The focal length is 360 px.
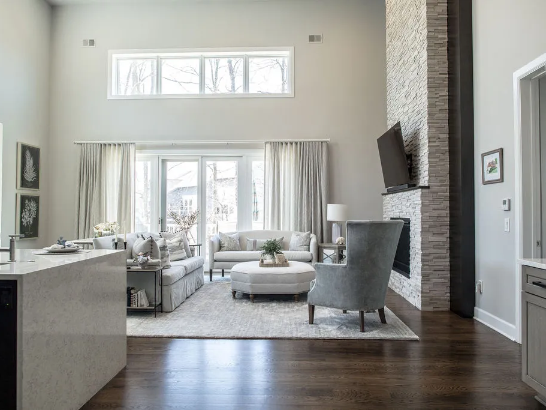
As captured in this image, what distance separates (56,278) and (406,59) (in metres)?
5.01

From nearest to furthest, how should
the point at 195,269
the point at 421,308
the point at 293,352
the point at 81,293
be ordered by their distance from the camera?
the point at 81,293 < the point at 293,352 < the point at 421,308 < the point at 195,269

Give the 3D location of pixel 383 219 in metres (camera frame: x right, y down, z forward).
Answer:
(2.05, 0.27, 6.60)

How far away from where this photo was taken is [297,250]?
20.3 ft

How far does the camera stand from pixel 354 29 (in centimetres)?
689

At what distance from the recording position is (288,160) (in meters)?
6.84

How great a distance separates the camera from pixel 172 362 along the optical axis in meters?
2.75

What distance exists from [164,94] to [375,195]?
180 inches

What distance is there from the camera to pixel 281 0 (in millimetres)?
6910

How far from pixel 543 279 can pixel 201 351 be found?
2484 mm

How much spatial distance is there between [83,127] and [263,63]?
149 inches

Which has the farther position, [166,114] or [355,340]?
[166,114]

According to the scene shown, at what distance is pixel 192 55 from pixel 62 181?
3.61 metres

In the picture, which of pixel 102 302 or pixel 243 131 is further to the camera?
pixel 243 131

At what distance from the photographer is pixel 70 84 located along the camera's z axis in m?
7.10

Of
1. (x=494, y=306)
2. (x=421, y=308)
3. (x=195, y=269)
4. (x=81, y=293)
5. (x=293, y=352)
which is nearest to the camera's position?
(x=81, y=293)

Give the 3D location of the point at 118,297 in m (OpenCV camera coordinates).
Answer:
(-1.12, 0.67, 2.59)

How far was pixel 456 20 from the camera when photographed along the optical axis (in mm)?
4080

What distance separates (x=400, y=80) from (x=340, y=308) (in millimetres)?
3645

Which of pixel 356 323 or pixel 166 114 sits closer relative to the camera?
pixel 356 323

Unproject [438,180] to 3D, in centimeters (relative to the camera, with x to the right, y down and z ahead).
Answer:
(197, -29, 424)

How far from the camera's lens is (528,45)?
9.96ft

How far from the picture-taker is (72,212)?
704cm
